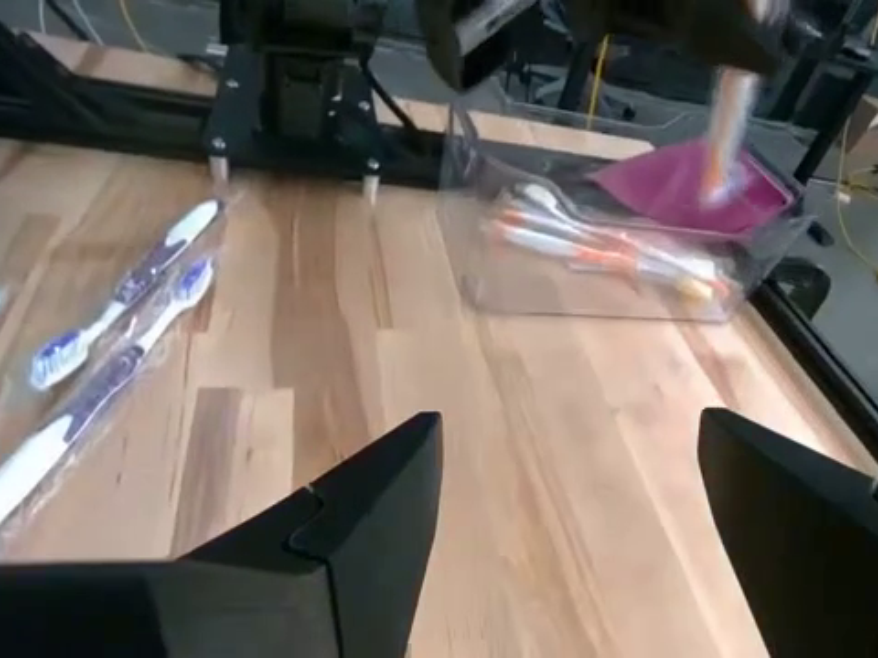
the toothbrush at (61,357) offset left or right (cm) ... left: 22.0
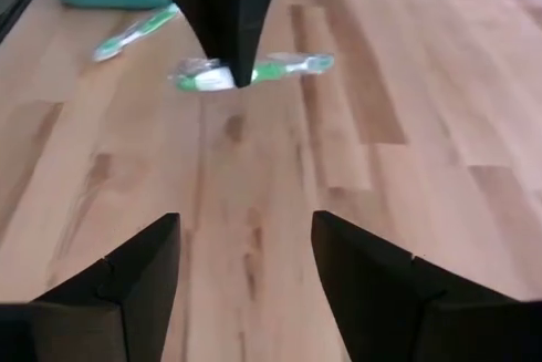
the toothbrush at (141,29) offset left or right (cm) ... left: 9.9
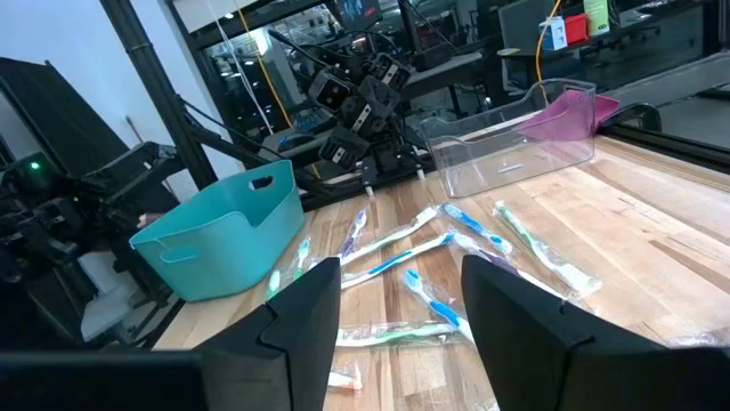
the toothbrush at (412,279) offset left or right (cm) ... right: 3.5
